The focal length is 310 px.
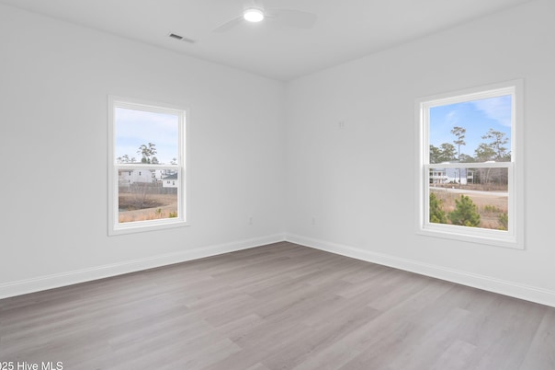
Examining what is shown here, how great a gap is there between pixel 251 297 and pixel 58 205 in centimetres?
239

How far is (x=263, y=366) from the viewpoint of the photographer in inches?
79.5

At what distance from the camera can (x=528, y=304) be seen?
9.79 feet

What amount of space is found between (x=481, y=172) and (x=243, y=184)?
3.36 metres

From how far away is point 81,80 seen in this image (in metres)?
3.53

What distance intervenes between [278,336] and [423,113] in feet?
10.6

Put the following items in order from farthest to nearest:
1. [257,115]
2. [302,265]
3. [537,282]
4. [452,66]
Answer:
[257,115], [302,265], [452,66], [537,282]

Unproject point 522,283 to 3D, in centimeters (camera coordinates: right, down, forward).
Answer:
(249, 100, 312)

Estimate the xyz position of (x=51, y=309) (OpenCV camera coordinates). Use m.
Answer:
(-2.12, 1.17, 2.83)

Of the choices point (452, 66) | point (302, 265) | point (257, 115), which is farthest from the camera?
point (257, 115)

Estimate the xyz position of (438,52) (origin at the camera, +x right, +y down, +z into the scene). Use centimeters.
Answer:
(194, -160, 371)

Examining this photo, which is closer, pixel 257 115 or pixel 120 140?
pixel 120 140

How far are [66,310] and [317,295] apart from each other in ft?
7.92

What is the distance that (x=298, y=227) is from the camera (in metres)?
5.59

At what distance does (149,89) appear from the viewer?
407 cm

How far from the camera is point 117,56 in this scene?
12.5 feet

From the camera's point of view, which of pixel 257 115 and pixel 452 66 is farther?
pixel 257 115

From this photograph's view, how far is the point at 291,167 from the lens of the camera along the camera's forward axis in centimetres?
570

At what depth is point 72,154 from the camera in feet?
11.4

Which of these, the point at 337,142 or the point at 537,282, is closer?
the point at 537,282

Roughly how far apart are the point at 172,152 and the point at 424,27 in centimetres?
360

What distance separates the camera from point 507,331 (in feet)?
8.14

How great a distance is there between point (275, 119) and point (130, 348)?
432 centimetres
